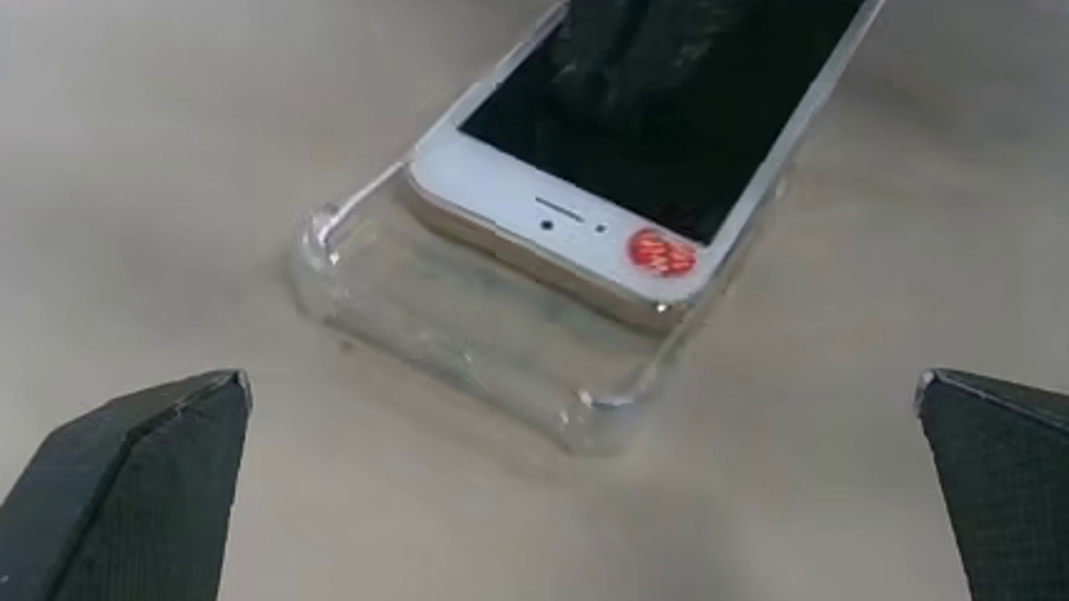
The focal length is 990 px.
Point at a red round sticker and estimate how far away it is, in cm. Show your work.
Location: (654, 251)
Edges: (629, 241), (691, 269)
Size in the image = √((691 - 629)² + (269 - 241)²) = 68 px
Real size ≈ 1.0 cm
Depth = focal length × real size / size in the image = 990 × 1.0 / 68 = 14.6 cm
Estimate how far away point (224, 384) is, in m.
0.095
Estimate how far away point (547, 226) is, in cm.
15.2
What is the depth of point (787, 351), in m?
0.161
